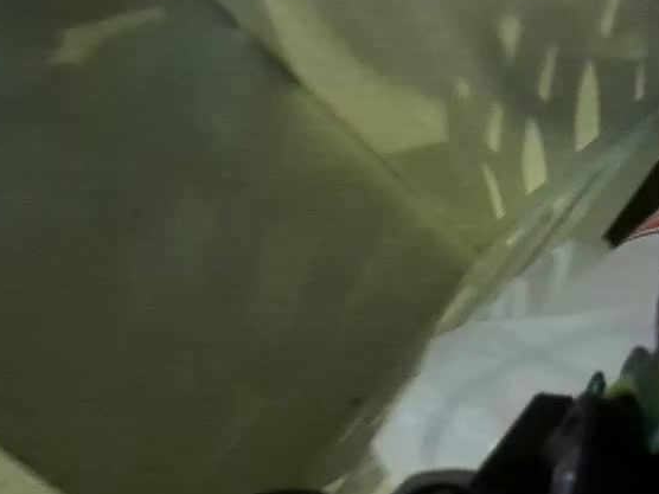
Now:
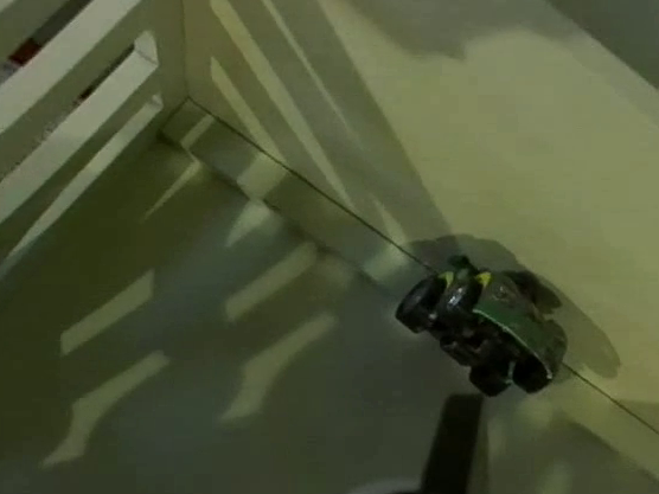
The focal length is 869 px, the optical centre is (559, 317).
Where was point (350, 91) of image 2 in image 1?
out of view
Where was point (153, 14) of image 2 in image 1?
out of view
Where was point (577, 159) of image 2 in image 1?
out of view
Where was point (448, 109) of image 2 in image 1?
out of view
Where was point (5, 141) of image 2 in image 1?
out of view
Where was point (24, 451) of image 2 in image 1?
out of view
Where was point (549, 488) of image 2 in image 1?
out of view
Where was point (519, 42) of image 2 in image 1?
out of view
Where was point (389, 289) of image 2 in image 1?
out of view
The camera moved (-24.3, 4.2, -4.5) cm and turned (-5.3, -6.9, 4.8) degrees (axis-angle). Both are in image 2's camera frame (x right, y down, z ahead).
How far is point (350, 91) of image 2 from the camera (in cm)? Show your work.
Same point in image 1: out of view, so can't triangulate
Depth ≈ 37.3 cm
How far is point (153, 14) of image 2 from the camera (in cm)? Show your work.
Same point in image 1: out of view, so can't triangulate
Depth ≈ 36.1 cm
